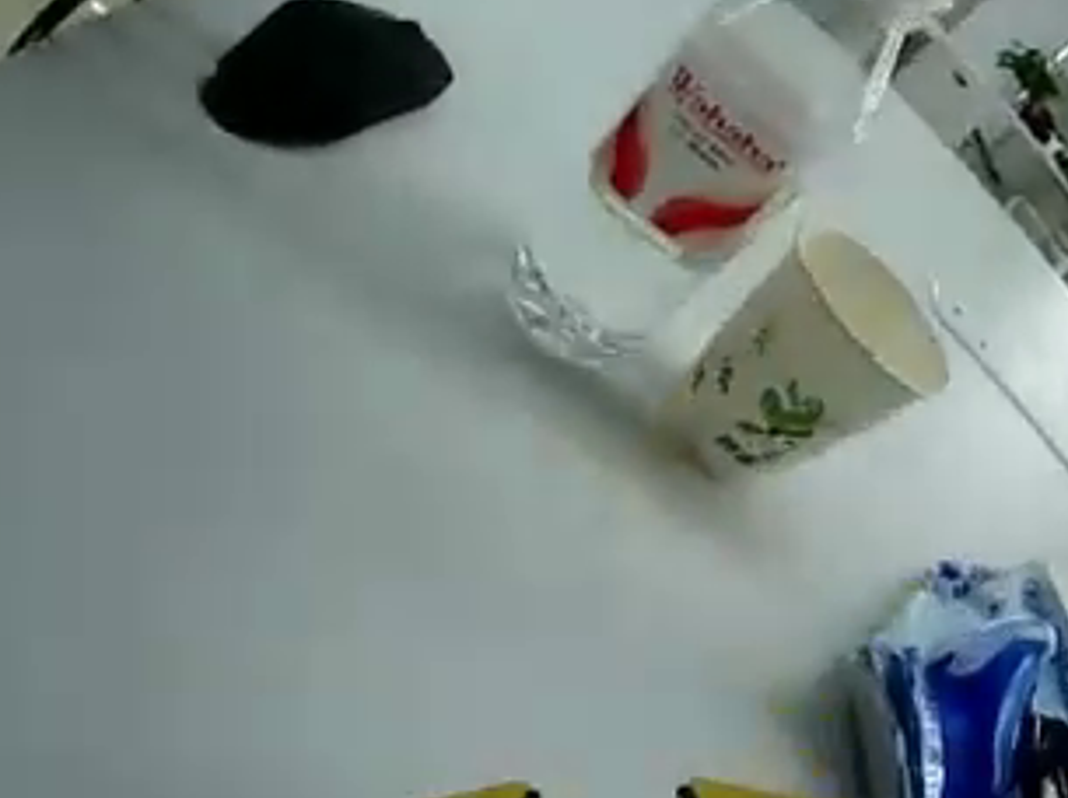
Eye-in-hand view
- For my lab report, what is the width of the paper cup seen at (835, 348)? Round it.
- Looks like 6 cm.
